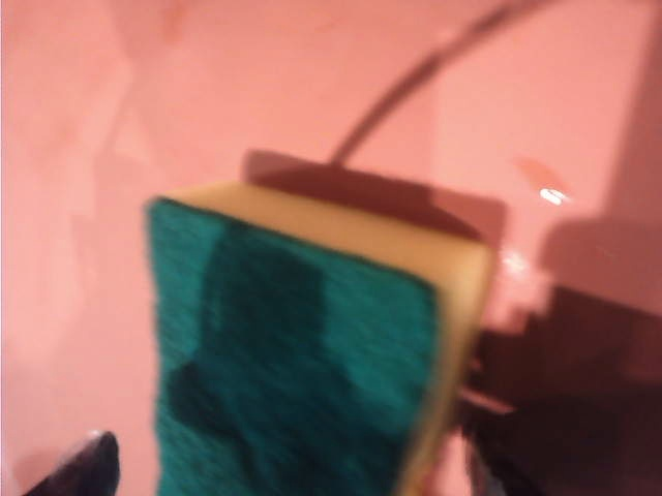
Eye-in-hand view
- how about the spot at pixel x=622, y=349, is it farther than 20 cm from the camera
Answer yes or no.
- No
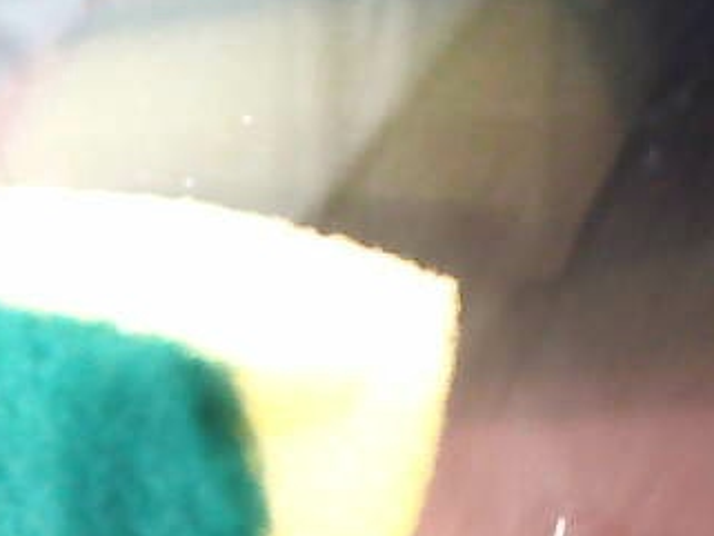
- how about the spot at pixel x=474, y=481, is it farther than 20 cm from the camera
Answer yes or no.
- Yes
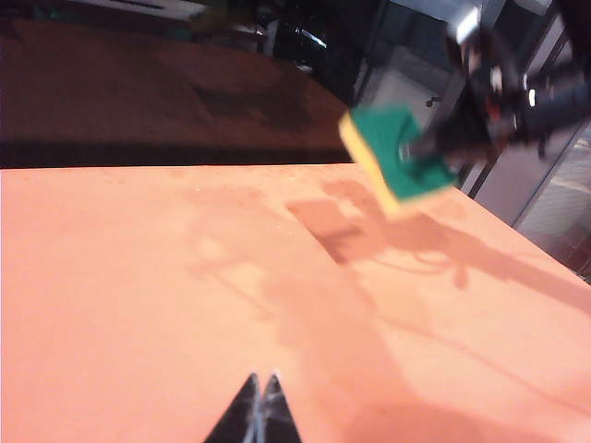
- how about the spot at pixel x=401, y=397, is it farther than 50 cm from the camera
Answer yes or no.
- No
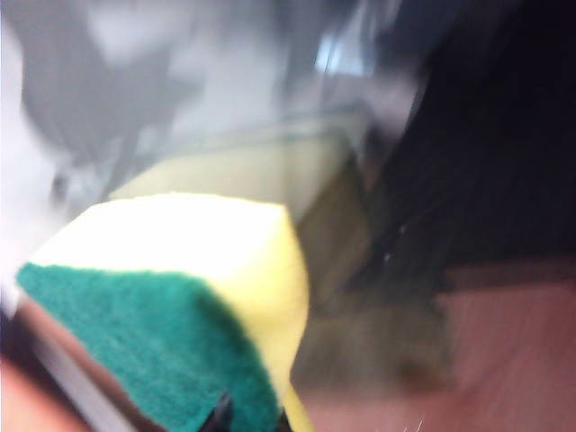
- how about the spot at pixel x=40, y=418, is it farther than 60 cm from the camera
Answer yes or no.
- No
